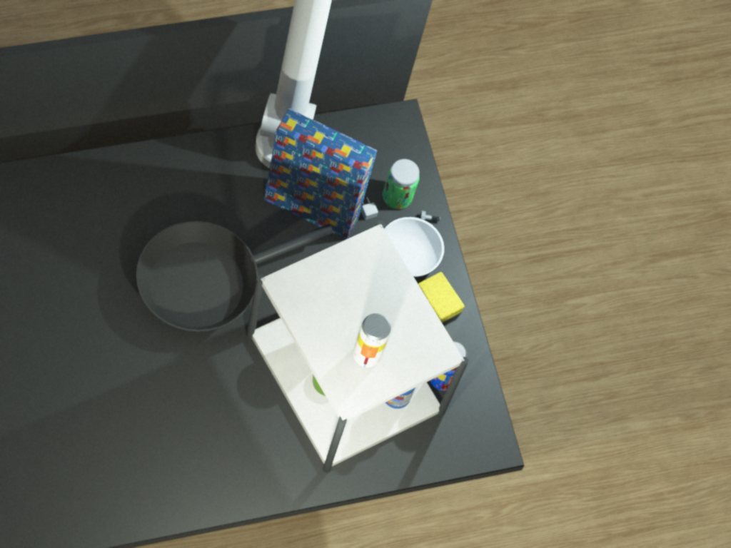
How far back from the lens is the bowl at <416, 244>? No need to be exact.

~4.0 m.

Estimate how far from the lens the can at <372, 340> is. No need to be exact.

~3.5 m.

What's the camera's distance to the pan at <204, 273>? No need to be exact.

~3.9 m.

